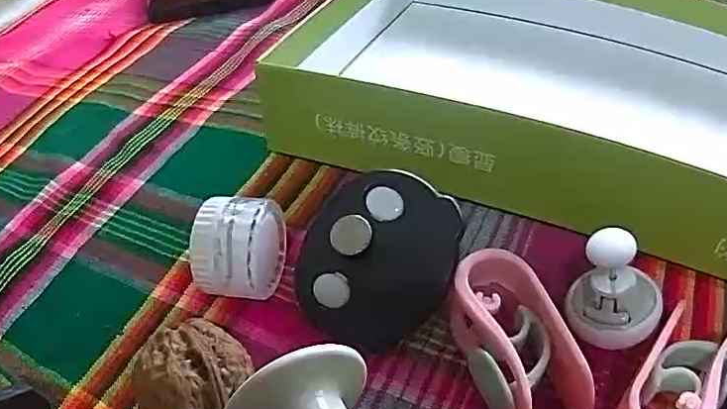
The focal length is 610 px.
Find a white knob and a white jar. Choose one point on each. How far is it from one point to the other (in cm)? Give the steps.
White knob: pixel (612, 293), depth ≈ 13.6 cm
White jar: pixel (237, 247), depth ≈ 15.5 cm
Offset in the image plane ≈ 9.3 cm
Depth offset = 15.5 - 13.6 = 1.9 cm
Total distance = sqrt(offset in the image plane^2 + depth offset^2) = sqrt(9.3^2 + 1.9^2) = 9.5 cm
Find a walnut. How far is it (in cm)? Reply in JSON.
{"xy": [189, 371], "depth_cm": 12.9}
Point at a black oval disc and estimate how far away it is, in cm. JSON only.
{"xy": [377, 272], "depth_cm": 15.3}
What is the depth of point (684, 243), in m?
0.155
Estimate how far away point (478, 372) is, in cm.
13.8
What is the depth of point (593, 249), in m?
0.134
